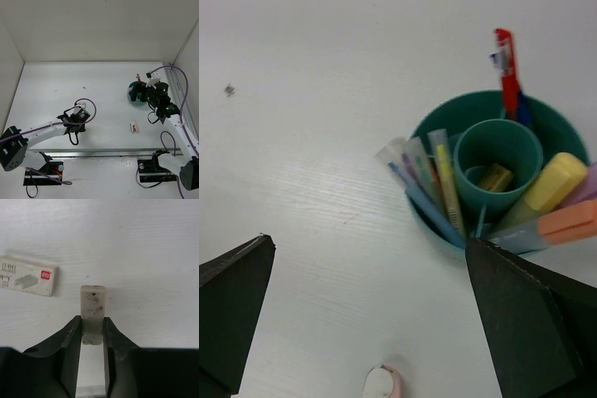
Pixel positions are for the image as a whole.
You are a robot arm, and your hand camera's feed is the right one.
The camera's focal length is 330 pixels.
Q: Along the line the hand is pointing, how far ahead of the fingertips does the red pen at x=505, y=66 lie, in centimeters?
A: 15.9 cm.
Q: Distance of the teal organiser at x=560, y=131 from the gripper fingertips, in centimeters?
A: 22.3 cm.
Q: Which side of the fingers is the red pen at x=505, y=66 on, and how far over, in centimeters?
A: Right: 10.6 cm.
